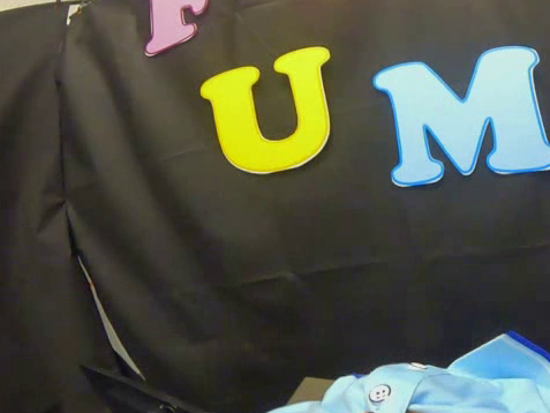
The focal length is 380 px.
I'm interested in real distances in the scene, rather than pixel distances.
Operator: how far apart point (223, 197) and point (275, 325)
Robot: Close to 38.4 centimetres.
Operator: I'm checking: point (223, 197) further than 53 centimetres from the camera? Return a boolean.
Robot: true
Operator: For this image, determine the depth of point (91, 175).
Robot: I'd say 97.0 centimetres.
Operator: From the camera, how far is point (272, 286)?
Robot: Approximately 90.6 centimetres.
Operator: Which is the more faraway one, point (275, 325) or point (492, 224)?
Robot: Point (275, 325) lies farther out.
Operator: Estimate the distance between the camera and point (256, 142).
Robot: Around 88.5 centimetres.
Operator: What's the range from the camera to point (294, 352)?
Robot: Roughly 90.3 centimetres from the viewpoint.
